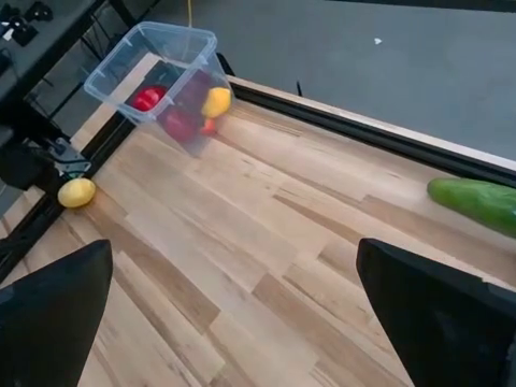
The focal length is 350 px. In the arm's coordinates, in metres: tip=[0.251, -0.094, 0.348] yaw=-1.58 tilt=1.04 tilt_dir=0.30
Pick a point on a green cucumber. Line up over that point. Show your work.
Green cucumber: pixel (506, 209)
Where the gripper would land: (375, 380)
Offset right in the image: about 0.169 m
Offset up in the image: about 0.145 m
Image right, in the arm's axes = (cos(yaw), sin(yaw)) = (cos(-1.58), sin(-1.58)) = (-0.009, -1.000)
Image up, in the arm's axes = (-sin(yaw), cos(yaw)) = (1.000, -0.009)
Move = offset right * image right + offset up * image up = 0.169 * (-0.009, -1.000) + 0.145 * (1.000, -0.009) = (0.143, -0.170) m
New position = tip + move = (0.251, -0.094) + (0.143, -0.170) = (0.394, -0.264) m
Length of the move = sqrt(0.143^2 + (-0.170)^2) = 0.222 m
Lined up before the move (within 0.02 m)? 0.222 >= 0.02, so no
